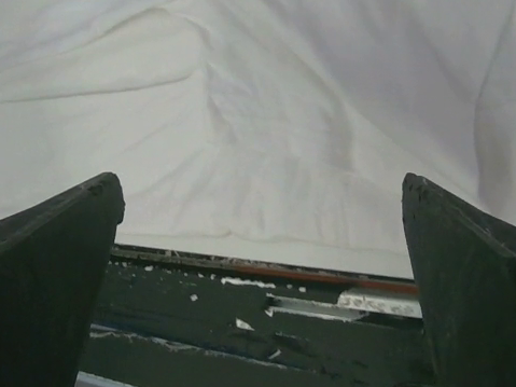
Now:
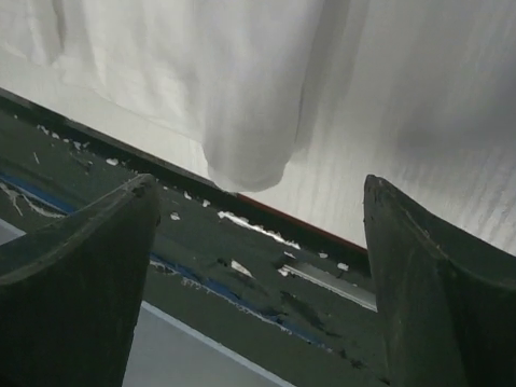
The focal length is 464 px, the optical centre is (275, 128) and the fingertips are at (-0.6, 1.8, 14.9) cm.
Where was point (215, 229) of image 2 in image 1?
[222, 295]
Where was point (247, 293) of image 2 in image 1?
[251, 347]
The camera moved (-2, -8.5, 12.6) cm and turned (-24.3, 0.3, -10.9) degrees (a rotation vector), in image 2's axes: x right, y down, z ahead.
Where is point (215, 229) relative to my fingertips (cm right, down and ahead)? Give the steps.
In image 1: (222, 295)
Lens distortion: small
Corrected for the turn = (222, 295) rotated by (24.3, -0.3, 10.9) degrees = (212, 80)
Shift in y = 80 − 229 = -149 px
Pixels from centre = 80 − 128 = -48 px
Depth = (focal length × move down − pixels from centre × move ahead) ÷ shift = (464 × (-8.5) − (-48) × 12.6) ÷ (-149) = (-3944 − (-604.8)) ÷ (-149) = -3339.2 ÷ (-149) = 22.4 cm
Right of the camera = (x − centre x) × depth ÷ focal length = (215 − 275) × 22.4 ÷ 464 = -2.9 cm
Down from the camera = (y − centre y) × depth ÷ focal length = (229 − 128) × 22.4 ÷ 464 = 4.9 cm
Offset = (right, down, depth) − fingertips = (-2.9, 4.9, 22.4) − (-0.6, 1.8, 14.9) = (-2.3, 3.1, 7.5) cm
If I closed now, would that point be between the fingertips? no
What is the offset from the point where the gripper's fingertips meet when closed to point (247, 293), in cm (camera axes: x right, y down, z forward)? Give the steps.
In image 1: (251, 347)
Lens distortion: small
Corrected for the turn = (251, 347) rotated by (24.3, -0.3, 10.9) degrees = (231, 129)
Shift in y = 129 − 293 = -164 px
Pixels from centre = 129 − 128 = 1 px
Depth = (focal length × move down − pixels from centre × move ahead) ÷ shift = (464 × (-8.5) − 1 × 12.6) ÷ (-164) = (-3944 − 12.6) ÷ (-164) = -3956.6 ÷ (-164) = 24.1 cm
Right of the camera = (x − centre x) × depth ÷ focal length = (247 − 275) × 24.1 ÷ 464 = -1.5 cm
Down from the camera = (y − centre y) × depth ÷ focal length = (293 − 128) × 24.1 ÷ 464 = 8.6 cm
Offset = (right, down, depth) − fingertips = (-1.5, 8.6, 24.1) − (-0.6, 1.8, 14.9) = (-0.9, 6.8, 9.2) cm
If I closed now, would that point be between the fingertips? no
